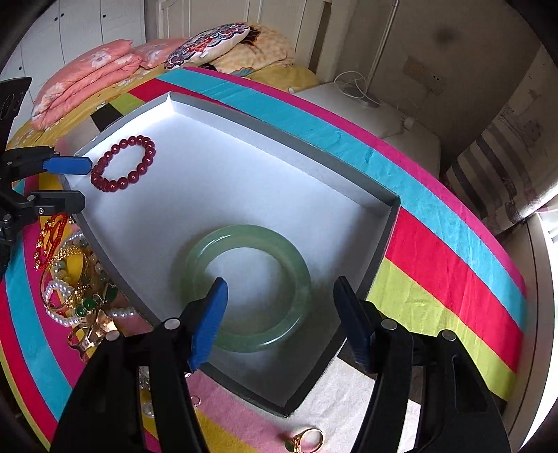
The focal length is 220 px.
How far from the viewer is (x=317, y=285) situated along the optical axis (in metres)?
0.140

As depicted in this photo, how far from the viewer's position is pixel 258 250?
0.467 ft

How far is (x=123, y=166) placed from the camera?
172mm

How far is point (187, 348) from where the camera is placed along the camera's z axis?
0.066 m

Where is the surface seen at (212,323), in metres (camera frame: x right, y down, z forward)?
(-0.030, 0.042, 0.086)

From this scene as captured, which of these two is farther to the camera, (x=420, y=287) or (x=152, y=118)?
(x=152, y=118)

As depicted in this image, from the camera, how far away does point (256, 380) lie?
0.101 m

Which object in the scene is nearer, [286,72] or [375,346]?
[375,346]

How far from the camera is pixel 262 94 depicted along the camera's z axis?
0.272 meters

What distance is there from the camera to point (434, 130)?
0.637m

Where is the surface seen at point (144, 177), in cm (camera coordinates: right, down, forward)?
(-12.6, -4.9, 16.6)

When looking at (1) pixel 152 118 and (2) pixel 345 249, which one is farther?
(1) pixel 152 118

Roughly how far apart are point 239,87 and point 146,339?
346mm

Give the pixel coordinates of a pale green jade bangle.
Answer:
(246,291)

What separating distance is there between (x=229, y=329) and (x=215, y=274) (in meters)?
0.037

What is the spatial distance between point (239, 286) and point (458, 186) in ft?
2.084

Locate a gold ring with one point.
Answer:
(305, 441)

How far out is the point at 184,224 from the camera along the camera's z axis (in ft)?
0.493

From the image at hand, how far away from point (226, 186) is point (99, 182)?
0.135 metres
